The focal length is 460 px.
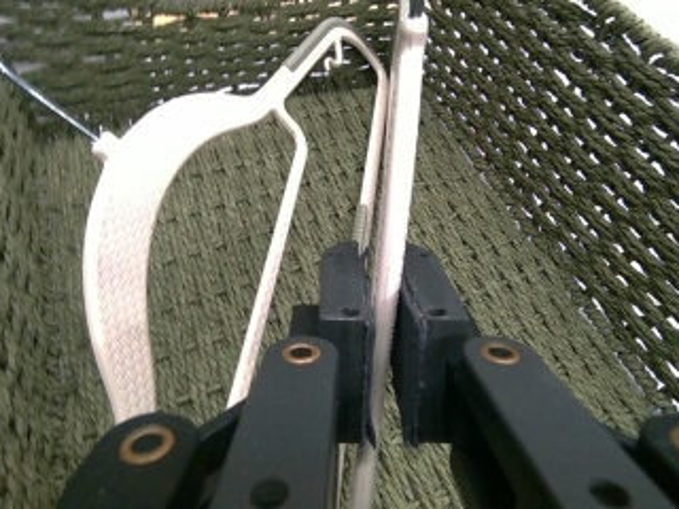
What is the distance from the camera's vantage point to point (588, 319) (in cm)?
24.0

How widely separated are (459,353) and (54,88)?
0.271 metres

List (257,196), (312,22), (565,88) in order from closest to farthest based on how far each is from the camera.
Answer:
(565,88), (257,196), (312,22)

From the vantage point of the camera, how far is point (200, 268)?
0.231 meters

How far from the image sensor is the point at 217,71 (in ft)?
0.920

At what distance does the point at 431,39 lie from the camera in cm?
30.7

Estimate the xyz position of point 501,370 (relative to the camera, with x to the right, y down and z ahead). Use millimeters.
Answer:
(24, 17, 69)

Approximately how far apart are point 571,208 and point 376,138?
0.121m

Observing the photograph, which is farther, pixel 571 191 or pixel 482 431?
pixel 571 191

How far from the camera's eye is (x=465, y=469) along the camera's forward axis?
0.073 m

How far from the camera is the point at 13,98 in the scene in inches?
9.37

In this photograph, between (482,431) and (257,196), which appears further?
(257,196)

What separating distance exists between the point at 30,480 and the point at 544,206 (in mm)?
259

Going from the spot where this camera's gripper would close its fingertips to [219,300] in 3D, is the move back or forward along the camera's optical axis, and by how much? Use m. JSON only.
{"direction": "forward", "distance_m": 0.109}

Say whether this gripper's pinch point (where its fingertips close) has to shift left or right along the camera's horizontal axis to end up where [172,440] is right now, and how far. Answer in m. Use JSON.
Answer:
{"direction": "left", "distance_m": 0.027}

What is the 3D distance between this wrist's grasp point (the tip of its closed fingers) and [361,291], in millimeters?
26

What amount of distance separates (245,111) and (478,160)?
0.557 ft

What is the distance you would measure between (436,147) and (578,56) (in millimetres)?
104

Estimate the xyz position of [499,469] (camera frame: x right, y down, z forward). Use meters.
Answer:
(0.023, 0.031, 0.066)

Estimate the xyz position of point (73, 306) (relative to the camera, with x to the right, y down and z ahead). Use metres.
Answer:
(-0.126, 0.025, 0.213)

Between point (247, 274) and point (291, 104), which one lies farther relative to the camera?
point (291, 104)

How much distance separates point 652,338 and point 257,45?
0.262 m

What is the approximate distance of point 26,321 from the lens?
179 millimetres

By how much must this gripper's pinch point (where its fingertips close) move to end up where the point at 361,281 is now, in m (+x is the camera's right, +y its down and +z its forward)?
(-0.002, -0.002, -0.022)

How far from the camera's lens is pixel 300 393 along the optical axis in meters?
0.063

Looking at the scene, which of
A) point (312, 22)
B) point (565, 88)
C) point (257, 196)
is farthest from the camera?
point (312, 22)

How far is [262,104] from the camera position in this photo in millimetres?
192
